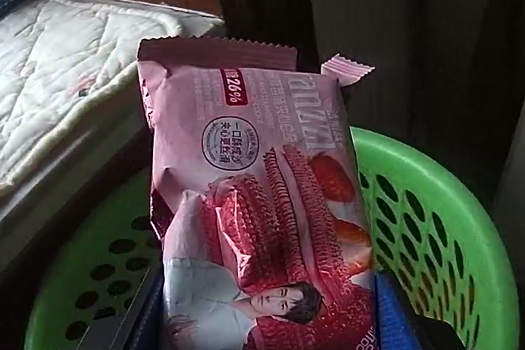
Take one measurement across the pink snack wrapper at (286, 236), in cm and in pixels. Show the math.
Real size ~ 5.6 cm
Edges: (160, 238), (369, 236)
Size in the image = sqrt((369 - 160)**2 + (238 - 236)**2) = 209 px
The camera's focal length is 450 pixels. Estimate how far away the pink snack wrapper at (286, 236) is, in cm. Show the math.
Distance from the camera = focal length * real size / size in the image = 450 * 5.6 / 209 = 12.1 cm
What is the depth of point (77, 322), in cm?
25.9
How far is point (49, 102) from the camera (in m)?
0.288
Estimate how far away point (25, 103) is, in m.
0.295
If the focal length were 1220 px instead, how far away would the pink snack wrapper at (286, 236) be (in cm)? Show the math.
Distance from the camera = focal length * real size / size in the image = 1220 * 5.6 / 209 = 32.7 cm
